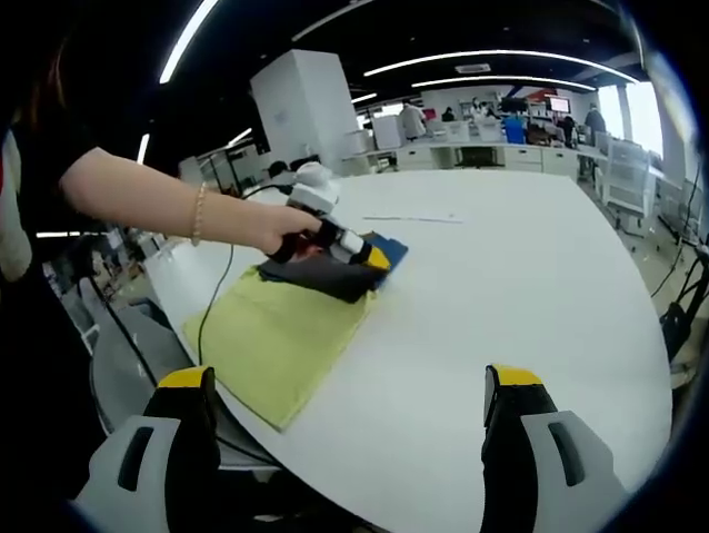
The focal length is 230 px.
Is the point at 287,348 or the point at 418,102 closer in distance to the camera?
the point at 287,348

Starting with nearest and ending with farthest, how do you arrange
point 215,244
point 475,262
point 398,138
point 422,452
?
point 422,452 → point 475,262 → point 215,244 → point 398,138

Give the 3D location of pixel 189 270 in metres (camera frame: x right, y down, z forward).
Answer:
(-0.611, 0.016, 0.720)

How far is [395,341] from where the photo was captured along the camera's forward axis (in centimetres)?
28.7

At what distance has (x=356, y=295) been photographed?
1.243 ft

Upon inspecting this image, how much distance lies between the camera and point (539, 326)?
0.742ft

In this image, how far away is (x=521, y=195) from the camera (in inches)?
22.72

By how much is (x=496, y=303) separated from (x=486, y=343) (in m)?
0.074

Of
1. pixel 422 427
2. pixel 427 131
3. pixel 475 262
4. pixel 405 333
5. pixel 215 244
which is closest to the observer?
pixel 422 427

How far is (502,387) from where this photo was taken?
7.5 cm

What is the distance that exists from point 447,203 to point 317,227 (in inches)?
18.79

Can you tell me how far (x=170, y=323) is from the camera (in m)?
0.451

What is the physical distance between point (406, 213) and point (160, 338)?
27.55 inches

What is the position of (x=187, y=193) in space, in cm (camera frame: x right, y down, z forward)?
(-19.4, -8.6, 21.4)

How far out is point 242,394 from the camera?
25.6 centimetres

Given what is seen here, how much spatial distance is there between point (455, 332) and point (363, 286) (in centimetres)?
16.9

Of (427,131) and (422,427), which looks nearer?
(422,427)

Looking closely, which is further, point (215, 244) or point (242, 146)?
point (242, 146)

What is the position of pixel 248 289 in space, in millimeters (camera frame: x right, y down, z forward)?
(-237, 52, 489)

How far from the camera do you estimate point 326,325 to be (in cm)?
34.2

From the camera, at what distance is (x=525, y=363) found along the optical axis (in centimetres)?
19.6

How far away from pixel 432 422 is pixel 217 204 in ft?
1.092

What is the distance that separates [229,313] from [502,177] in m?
1.012
